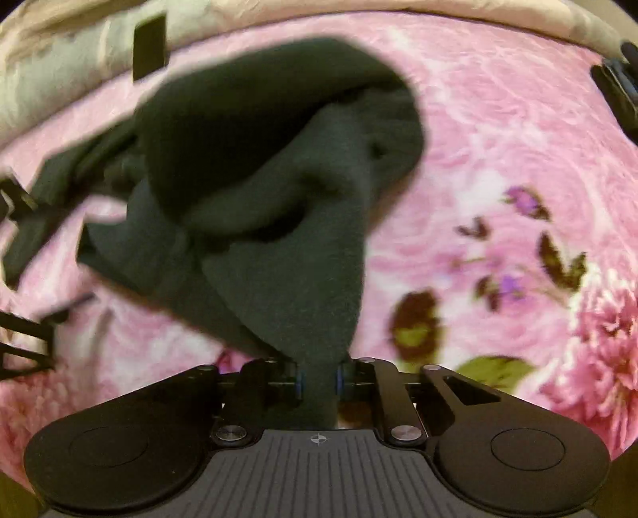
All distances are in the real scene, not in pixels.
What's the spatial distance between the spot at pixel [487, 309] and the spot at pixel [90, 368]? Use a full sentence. The Euclidean distance from the spot at pixel [487, 309] to the spot at pixel [90, 368] measures 0.338 metres.
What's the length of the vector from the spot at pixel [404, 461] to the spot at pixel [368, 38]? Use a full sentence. Taking depth into account, the spot at pixel [404, 461] and the spot at pixel [368, 38] are 0.498 metres apart.
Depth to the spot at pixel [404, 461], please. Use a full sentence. In camera coordinates, the spot at pixel [404, 461] has a depth of 0.048 metres.
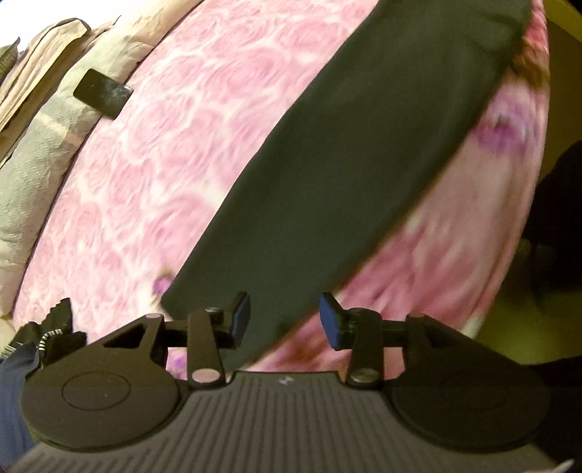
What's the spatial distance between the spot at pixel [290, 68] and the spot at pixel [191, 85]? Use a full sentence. The Euclidean distance from the spot at pixel [290, 68] to the spot at pixel [191, 85] measures 0.162 metres.
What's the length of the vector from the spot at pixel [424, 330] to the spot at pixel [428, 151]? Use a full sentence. Taking depth into account, the spot at pixel [424, 330] and the spot at pixel [428, 151] are 0.182 metres apart.
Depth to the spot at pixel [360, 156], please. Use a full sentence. In camera coordinates, the spot at pixel [360, 156] has a depth of 0.223 metres.
